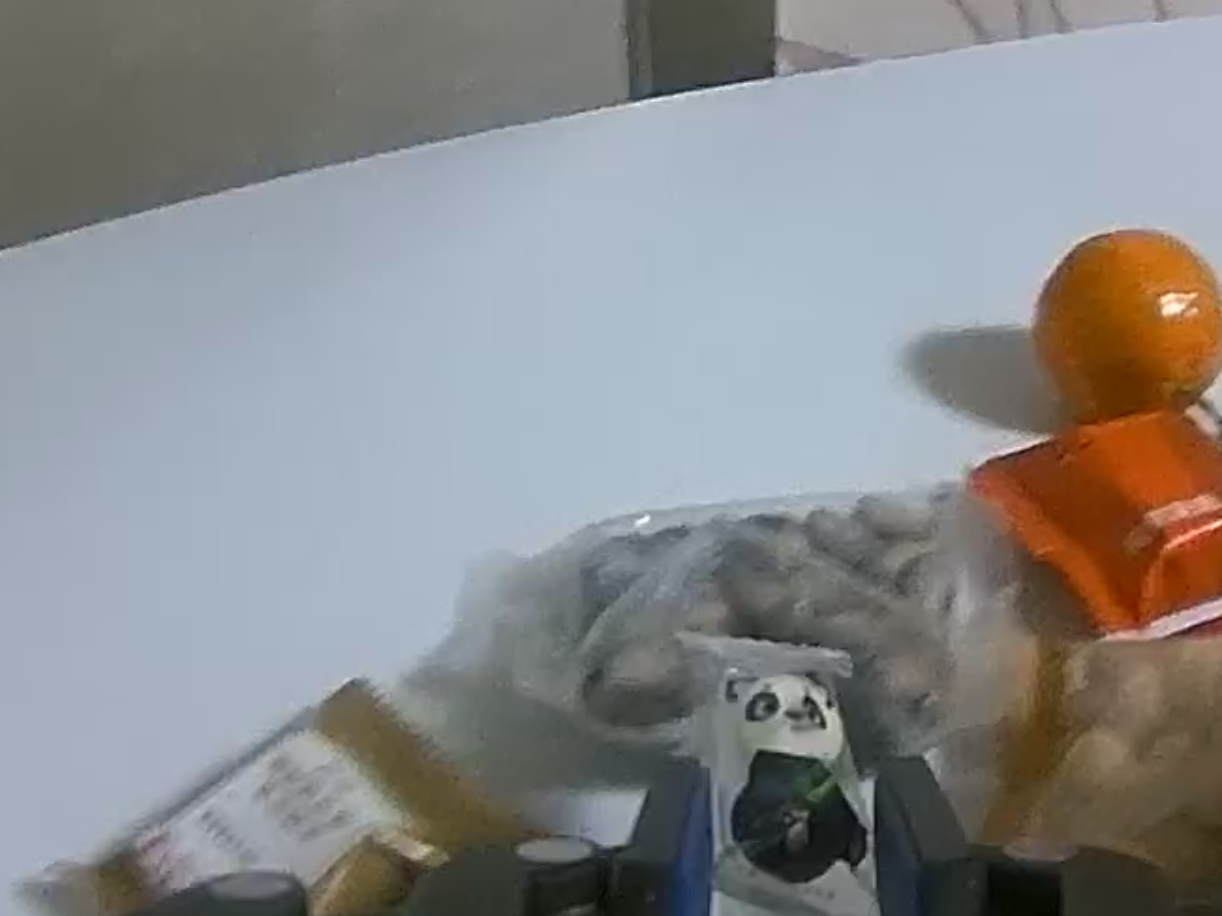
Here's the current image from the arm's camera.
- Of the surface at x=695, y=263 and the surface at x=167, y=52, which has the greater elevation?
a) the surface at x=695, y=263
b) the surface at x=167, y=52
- b) the surface at x=167, y=52
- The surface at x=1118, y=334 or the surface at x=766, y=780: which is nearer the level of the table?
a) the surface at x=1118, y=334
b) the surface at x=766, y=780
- a) the surface at x=1118, y=334
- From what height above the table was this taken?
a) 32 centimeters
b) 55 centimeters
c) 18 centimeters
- c) 18 centimeters
